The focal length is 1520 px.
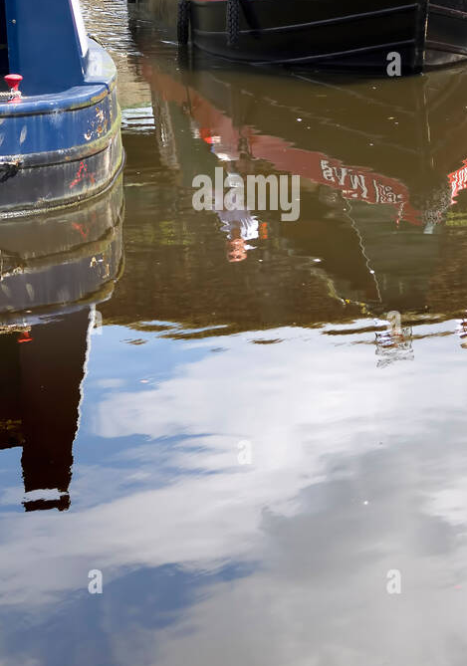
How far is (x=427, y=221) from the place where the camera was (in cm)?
761

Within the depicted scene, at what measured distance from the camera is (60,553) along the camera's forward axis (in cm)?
440

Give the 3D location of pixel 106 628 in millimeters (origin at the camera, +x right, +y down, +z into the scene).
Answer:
(-329, 761, 3986)

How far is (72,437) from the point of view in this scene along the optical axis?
524cm

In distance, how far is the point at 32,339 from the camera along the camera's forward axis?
20.3 ft

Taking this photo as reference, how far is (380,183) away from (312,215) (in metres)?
0.78

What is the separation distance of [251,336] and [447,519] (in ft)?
5.81

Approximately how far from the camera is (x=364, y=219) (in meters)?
7.69

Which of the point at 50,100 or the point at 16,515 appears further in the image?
the point at 50,100

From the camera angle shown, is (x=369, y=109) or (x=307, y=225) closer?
(x=307, y=225)

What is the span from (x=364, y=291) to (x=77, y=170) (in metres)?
1.77

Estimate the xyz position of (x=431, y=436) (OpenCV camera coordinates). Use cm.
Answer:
(66, 35, 512)

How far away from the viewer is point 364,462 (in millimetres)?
4945

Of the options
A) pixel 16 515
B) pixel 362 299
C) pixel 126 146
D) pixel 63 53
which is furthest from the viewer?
pixel 126 146

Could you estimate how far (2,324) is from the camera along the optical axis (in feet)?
20.9

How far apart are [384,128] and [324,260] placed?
2.84 meters

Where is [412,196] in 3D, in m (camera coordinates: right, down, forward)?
(0.96, -0.73, 8.12)

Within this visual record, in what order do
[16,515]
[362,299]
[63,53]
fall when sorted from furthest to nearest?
[63,53] → [362,299] → [16,515]

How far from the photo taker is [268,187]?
8442mm

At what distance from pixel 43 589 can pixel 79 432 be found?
1.14 meters

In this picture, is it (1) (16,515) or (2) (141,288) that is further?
(2) (141,288)

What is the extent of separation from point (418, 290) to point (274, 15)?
5.05m

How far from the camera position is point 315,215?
7.79 metres
